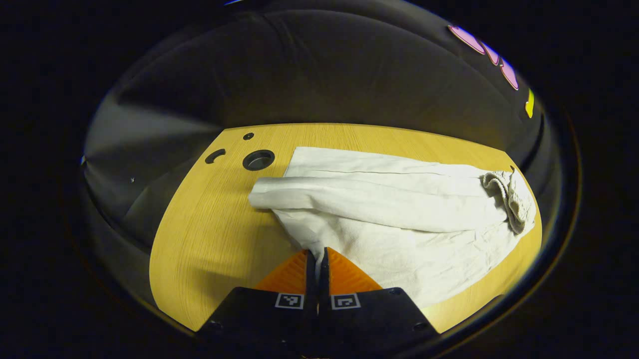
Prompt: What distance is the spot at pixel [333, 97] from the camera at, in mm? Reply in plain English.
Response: In this image, the depth of the spot at pixel [333, 97] is roughly 259mm.

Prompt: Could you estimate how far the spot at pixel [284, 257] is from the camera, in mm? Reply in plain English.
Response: Relative to the camera, the spot at pixel [284, 257] sits at a depth of 148mm.

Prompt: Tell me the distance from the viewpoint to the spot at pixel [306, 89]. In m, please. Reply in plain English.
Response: The spot at pixel [306, 89] appears at a camera distance of 0.24m.

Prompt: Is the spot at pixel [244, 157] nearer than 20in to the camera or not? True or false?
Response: true

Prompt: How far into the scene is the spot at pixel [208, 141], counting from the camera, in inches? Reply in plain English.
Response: From the lens, the spot at pixel [208, 141] is about 13in away.

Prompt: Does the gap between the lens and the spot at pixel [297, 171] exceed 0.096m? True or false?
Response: true

